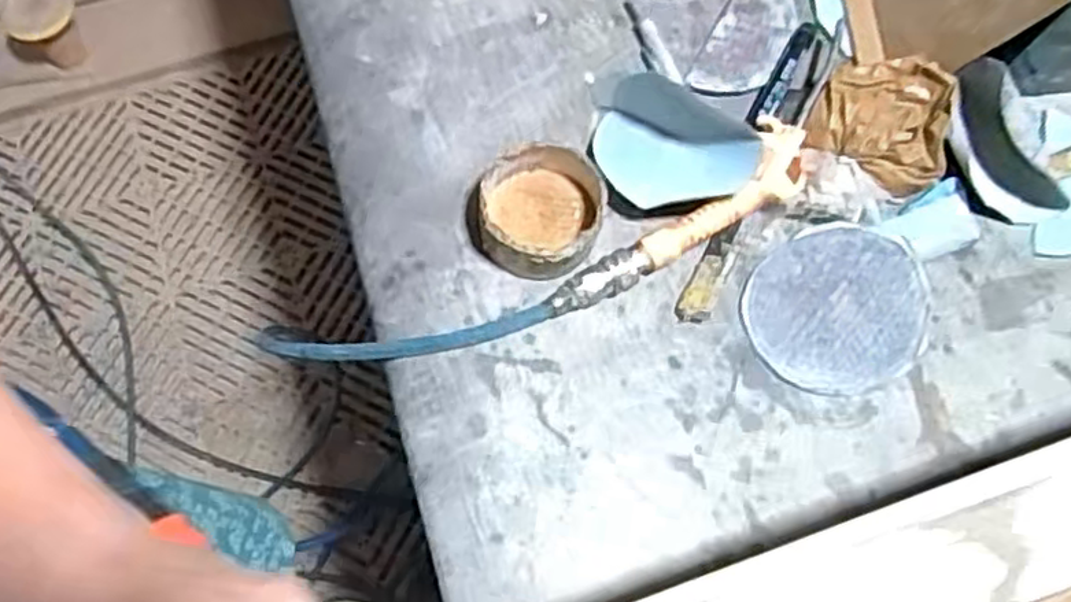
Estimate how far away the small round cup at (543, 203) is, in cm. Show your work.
Opposite edges: (464, 209), (604, 209)
Actual span ≈ 9.4 cm
Span in pixels = 604 - 464 = 140 px
Focal length ≈ 860 px
Distance = focal length · actual span / span in pixels = 860 · 9.4 / 140 = 57.7 cm
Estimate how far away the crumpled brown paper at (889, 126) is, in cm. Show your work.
Opposite edges: (803, 126), (949, 126)
Actual span ≈ 9.8 cm
Span in pixels = 949 - 803 = 146 px
Distance = focal length · actual span / span in pixels = 860 · 9.8 / 146 = 57.7 cm
